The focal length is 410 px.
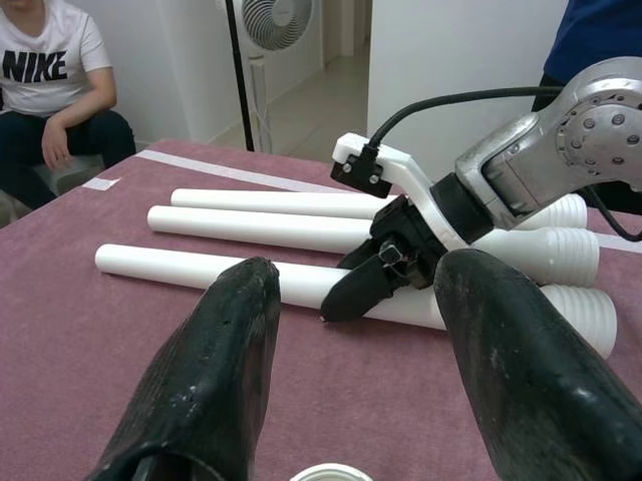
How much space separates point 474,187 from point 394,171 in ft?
0.175

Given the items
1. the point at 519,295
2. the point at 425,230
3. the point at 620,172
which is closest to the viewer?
the point at 519,295

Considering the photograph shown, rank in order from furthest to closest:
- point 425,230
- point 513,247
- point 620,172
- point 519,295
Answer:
1. point 513,247
2. point 425,230
3. point 620,172
4. point 519,295

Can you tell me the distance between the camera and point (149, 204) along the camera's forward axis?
512 millimetres

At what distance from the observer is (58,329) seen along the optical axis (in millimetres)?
352

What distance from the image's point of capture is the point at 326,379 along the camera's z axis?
296 millimetres

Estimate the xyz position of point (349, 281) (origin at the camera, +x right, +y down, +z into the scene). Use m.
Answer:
(0.019, 0.030, 0.312)

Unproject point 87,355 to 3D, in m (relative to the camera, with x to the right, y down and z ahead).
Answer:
(-0.193, 0.093, 0.328)

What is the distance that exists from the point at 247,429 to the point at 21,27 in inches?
58.80

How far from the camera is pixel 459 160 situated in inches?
10.83

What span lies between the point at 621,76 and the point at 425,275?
0.162 meters

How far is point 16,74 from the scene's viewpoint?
1178mm

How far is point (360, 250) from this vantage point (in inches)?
13.72

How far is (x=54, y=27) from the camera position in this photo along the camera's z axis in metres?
1.156

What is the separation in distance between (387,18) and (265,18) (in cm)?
32.0

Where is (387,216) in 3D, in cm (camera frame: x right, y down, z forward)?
(4.6, -1.8, 29.8)

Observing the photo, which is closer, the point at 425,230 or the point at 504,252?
the point at 425,230

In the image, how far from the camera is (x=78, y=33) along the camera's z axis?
3.915 feet

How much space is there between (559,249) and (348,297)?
0.181m

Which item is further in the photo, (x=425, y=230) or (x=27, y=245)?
(x=27, y=245)

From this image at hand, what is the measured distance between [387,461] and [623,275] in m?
0.296

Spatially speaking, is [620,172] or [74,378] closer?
[620,172]

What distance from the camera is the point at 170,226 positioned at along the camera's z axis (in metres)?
0.453
